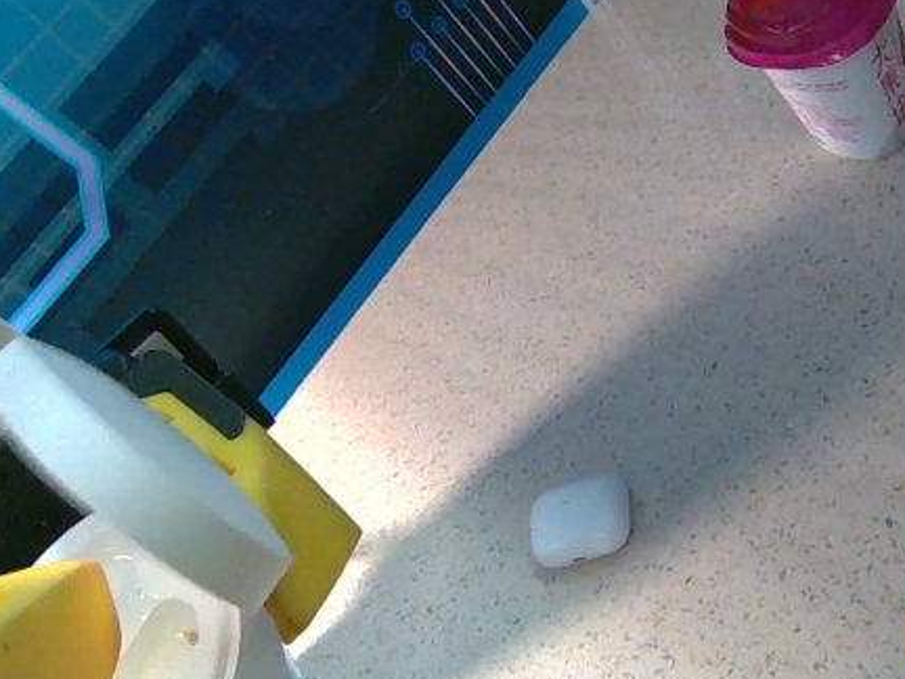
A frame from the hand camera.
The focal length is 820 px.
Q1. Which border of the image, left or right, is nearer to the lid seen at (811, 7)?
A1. right

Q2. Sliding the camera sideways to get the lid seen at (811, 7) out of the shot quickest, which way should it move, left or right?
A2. left

